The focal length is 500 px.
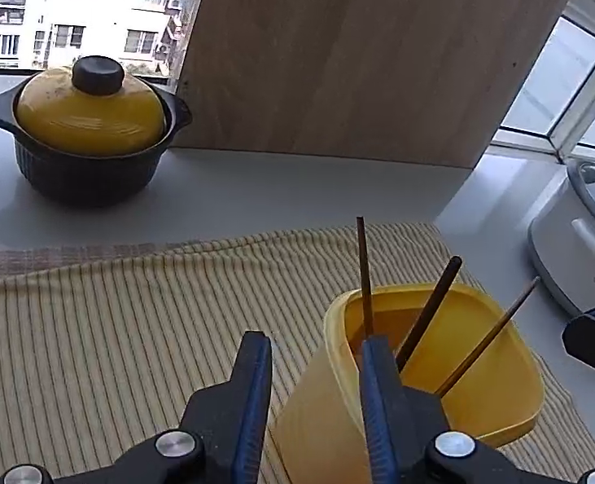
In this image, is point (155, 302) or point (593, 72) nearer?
point (155, 302)

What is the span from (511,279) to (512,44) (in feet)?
1.128

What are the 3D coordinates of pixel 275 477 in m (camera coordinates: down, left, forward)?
(0.171, 0.017, 0.335)

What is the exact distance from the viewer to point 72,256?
1.321 feet

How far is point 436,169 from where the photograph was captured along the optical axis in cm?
77.7

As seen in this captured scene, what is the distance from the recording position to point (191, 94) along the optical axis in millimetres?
515

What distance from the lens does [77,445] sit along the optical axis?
0.974 ft

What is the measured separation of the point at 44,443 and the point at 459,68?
0.654 metres

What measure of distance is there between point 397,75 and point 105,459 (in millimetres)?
543

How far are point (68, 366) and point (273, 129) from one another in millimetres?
374

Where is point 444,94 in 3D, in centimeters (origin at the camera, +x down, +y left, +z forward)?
(-20.8, -20.8, 66.9)

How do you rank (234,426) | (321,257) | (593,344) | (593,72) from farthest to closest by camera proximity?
1. (593,72)
2. (321,257)
3. (593,344)
4. (234,426)

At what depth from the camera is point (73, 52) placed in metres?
0.522

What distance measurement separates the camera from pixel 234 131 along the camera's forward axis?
576mm

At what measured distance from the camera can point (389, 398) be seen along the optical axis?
0.096 m

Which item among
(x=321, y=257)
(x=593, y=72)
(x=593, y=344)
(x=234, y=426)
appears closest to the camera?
(x=234, y=426)

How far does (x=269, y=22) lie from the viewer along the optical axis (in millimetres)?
486

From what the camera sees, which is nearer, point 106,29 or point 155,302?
point 155,302

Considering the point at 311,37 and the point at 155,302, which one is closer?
the point at 155,302

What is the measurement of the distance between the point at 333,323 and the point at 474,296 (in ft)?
0.391

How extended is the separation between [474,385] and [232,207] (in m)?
0.309

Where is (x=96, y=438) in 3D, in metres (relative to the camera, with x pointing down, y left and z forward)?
(0.135, 0.138, 0.306)

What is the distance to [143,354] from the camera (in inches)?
14.44
